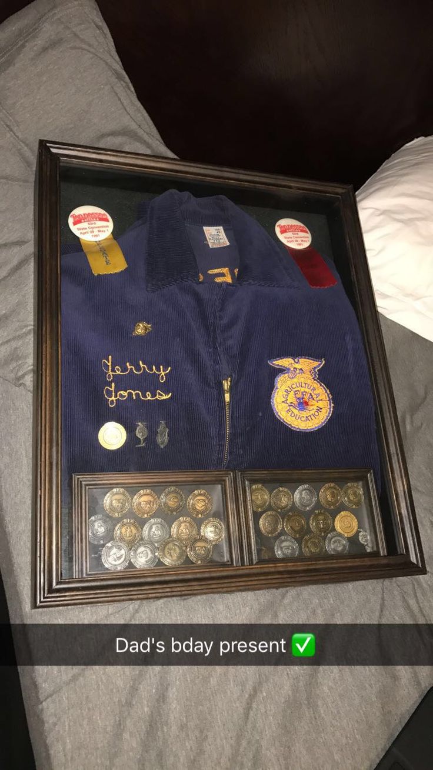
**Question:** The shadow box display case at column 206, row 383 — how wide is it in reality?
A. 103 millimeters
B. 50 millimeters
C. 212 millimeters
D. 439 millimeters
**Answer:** D.

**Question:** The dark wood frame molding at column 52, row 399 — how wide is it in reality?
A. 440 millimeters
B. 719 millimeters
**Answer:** A.

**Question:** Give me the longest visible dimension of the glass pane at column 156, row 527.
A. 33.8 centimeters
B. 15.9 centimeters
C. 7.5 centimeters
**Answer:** B.

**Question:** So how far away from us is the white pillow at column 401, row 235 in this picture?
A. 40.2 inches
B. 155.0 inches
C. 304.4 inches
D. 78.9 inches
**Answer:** A.

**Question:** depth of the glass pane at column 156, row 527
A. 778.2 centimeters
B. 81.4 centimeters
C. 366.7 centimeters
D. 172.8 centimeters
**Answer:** B.

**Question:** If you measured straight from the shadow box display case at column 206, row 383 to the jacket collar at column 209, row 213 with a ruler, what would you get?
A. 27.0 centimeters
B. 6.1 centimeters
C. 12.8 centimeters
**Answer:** A.

